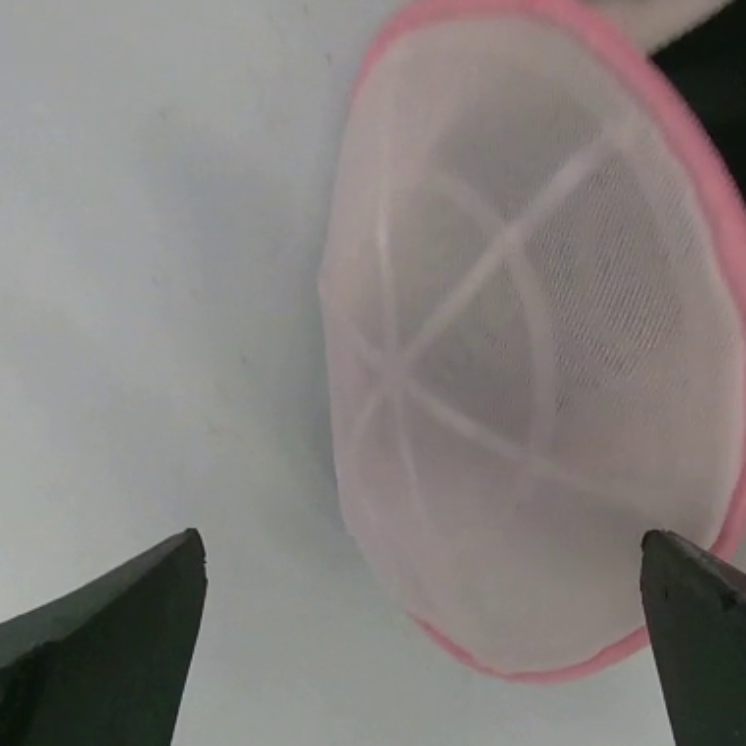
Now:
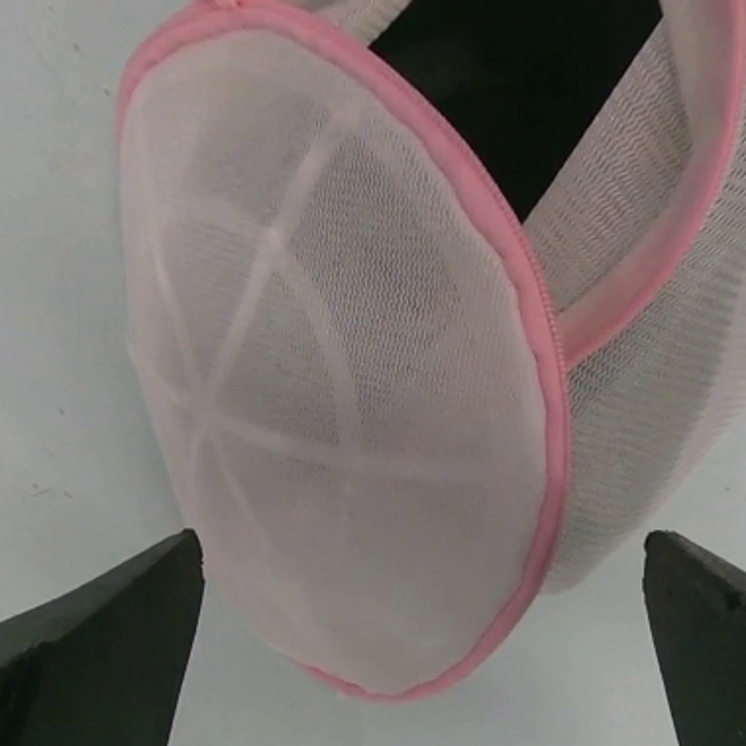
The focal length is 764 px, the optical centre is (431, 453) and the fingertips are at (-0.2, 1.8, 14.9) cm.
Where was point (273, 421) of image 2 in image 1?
[463, 403]
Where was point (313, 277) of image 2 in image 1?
[542, 282]
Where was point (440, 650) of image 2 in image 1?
[567, 646]
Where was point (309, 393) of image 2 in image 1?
[506, 388]
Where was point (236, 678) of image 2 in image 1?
[354, 626]
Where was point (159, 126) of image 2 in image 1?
[414, 89]
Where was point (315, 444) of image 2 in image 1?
[499, 436]
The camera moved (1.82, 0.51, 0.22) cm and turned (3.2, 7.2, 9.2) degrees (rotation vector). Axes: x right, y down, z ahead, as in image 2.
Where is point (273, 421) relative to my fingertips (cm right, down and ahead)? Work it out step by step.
Match in image 1: (463, 403)
Lens distortion: small
With the camera's turn undone = (463, 403) rotated by (-3.2, -7.2, -9.2) degrees = (362, 449)
Disparity in x = 362 - 273 = 89 px
Pixels from centre = 362 - 431 = -69 px
Depth = (focal length * move right - pixels from centre * move ahead) / disparity = (764 * 1.82 - (-69) * 0.22) / 89 = (1390.48 - (-15.18)) / 89 = 1405.66 / 89 = 15.8 cm
Right of the camera = (x - centre x) * depth / focal length = (273 - 431) * 15.8 / 764 = -3.3 cm
Down from the camera = (y - centre y) * depth / focal length = (421 - 453) * 15.8 / 764 = -0.7 cm
From the fingertips = (right, down, depth) - fingertips = (-3.3, -0.7, 15.8) - (-0.2, 1.8, 14.9) = (-3.1, -2.5, 0.9) cm
Would closing now pinch that exact spot? no
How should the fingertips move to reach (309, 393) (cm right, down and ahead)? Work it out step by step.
Match in image 1: (506, 388)
Lens distortion: small
With the camera's turn undone = (506, 388) rotated by (-3.2, -7.2, -9.2) degrees = (402, 427)
Disparity in x = 402 - 309 = 93 px
Pixels from centre = 402 - 431 = -29 px
Depth = (focal length * move right - pixels from centre * move ahead) / disparity = (764 * 1.82 - (-29) * 0.22) / 93 = (1390.48 - (-6.38)) / 93 = 1396.86 / 93 = 15.0 cm
Right of the camera = (x - centre x) * depth / focal length = (309 - 431) * 15.0 / 764 = -2.4 cm
Down from the camera = (y - centre y) * depth / focal length = (393 - 453) * 15.0 / 764 = -1.2 cm
From the fingertips = (right, down, depth) - fingertips = (-2.4, -1.2, 15.0) - (-0.2, 1.8, 14.9) = (-2.2, -3.0, 0.1) cm
Would closing now pinch that exact spot? no
